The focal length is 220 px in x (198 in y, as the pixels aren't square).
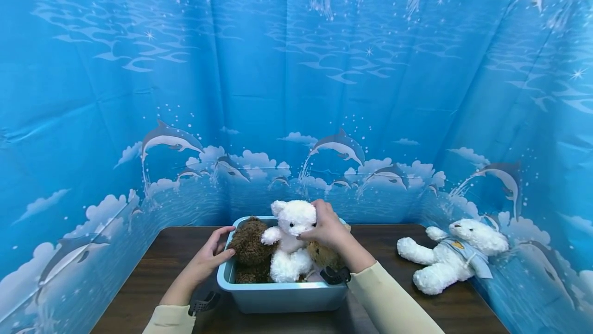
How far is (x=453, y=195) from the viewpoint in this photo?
770 millimetres

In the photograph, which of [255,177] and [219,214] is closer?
[255,177]

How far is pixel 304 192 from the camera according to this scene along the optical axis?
83.1cm

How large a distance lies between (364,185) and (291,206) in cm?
36.3

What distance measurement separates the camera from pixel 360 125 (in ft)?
2.25

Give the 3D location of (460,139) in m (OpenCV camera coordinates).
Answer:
(0.504, -0.098, 0.703)

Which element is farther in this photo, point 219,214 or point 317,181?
point 219,214

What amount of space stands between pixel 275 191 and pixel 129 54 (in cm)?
58.9

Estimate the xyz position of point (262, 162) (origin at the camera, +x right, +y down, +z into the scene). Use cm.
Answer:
(-14.0, -1.5, 74.9)

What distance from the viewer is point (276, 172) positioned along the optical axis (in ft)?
2.56

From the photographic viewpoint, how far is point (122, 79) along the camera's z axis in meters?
0.53

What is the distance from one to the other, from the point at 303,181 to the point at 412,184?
0.39 meters

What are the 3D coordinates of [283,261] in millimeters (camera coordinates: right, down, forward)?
(-49, 260, 541)

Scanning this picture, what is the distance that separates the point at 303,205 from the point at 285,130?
0.934ft

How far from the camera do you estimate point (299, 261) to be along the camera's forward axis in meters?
0.54

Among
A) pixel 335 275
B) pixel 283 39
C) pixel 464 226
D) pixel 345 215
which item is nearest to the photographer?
pixel 335 275

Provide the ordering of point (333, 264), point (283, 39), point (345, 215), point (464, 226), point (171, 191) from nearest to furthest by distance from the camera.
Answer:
point (333, 264) → point (283, 39) → point (464, 226) → point (171, 191) → point (345, 215)

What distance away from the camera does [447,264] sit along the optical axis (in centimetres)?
62.6

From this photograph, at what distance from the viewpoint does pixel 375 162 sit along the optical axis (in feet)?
2.47

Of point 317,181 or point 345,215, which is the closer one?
point 317,181

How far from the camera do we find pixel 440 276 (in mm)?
597

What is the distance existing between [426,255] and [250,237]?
544 mm

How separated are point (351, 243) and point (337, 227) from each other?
49mm
